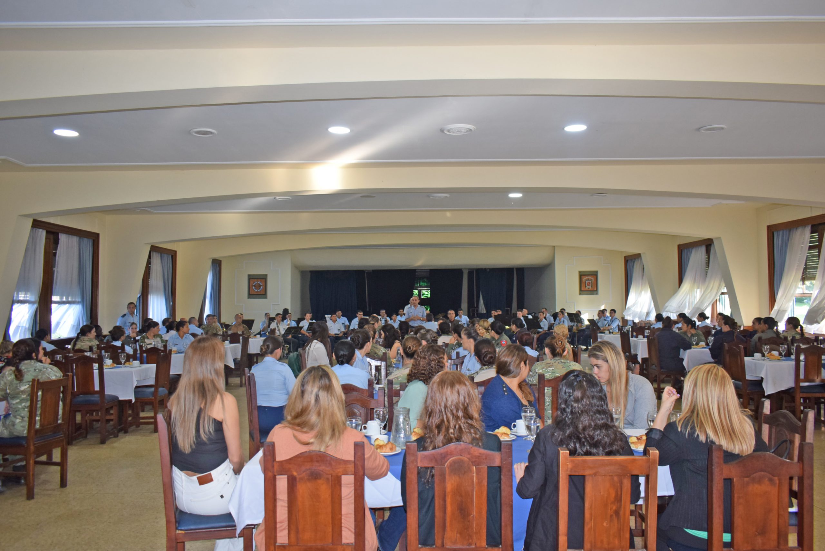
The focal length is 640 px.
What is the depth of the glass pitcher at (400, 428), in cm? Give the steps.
Edge pixels: (406, 407), (401, 449)
Actual span ≈ 22.4 cm
Apparent span = √((406 − 401)² + (449 − 407)²) = 42 px
Depth = focal length × actual span ÷ apparent span = 640 × 22.4 ÷ 42 = 341.3 cm
